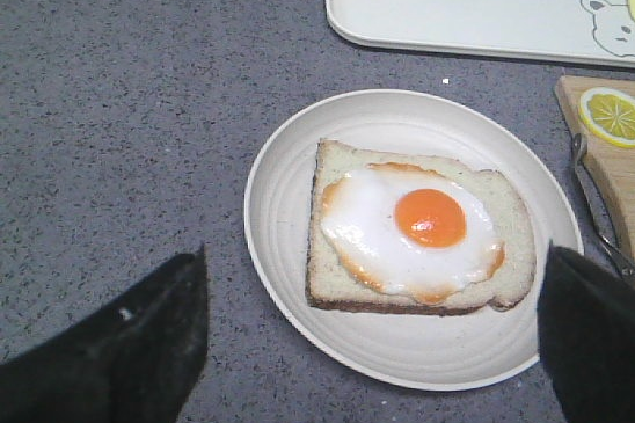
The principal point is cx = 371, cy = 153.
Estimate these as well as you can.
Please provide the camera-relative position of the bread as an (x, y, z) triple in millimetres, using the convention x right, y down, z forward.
-20, 70, 295

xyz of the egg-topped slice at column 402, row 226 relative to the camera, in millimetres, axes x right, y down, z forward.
17, 41, 317

